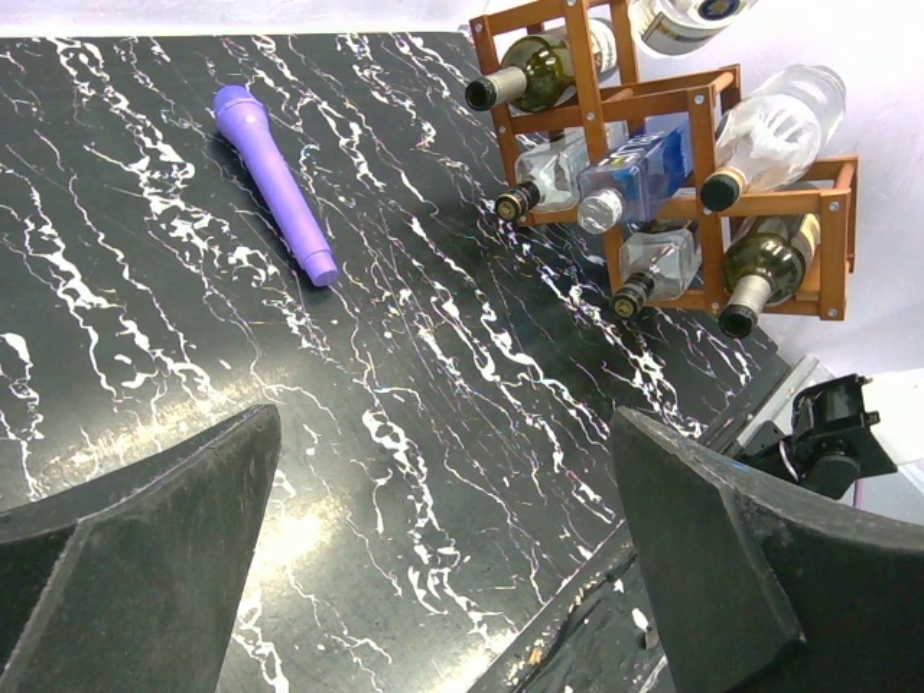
Spatially speaking, is the gripper on the right-hand side of the blue-tinted bottle? Write 1 for yes and 0 for no.
=> 0
Would you say the claw sits to the right of the black cap at (719, 194)? Write 1 for yes and 0 for no.
=> 0
